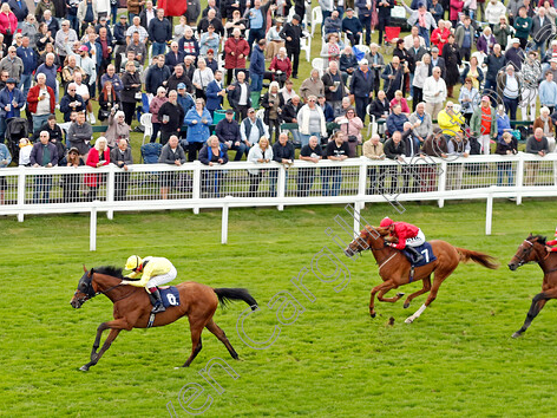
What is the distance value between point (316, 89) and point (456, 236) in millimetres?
4367

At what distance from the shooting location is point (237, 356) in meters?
13.2

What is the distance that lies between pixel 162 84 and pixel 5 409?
984 centimetres

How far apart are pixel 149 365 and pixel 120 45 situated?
1093cm

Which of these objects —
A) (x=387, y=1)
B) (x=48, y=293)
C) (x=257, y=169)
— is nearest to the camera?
(x=48, y=293)

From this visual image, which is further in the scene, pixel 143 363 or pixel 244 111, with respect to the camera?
pixel 244 111

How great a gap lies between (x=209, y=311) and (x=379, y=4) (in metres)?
14.3

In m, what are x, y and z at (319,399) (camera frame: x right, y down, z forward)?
(0.35, 1.66, 12.34)

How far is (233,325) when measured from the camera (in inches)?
559

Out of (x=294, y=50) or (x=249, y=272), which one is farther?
(x=294, y=50)

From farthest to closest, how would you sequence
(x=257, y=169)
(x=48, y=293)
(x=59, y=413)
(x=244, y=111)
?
(x=244, y=111)
(x=257, y=169)
(x=48, y=293)
(x=59, y=413)

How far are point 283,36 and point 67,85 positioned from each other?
4.97m

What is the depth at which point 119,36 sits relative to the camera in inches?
917

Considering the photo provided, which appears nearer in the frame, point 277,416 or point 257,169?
point 277,416

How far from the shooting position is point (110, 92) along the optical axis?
68.1 feet

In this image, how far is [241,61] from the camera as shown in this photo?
22649mm

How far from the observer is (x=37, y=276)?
15575mm

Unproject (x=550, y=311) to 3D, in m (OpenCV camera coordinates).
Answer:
(2.90, 1.09, 15.12)

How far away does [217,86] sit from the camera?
20.9 metres

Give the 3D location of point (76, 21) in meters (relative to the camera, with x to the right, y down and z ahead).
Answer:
(-3.50, -3.23, 24.40)

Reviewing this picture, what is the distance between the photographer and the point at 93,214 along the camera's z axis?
16700 mm

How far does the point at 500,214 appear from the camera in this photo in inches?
761

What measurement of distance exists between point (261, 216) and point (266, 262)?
226 cm
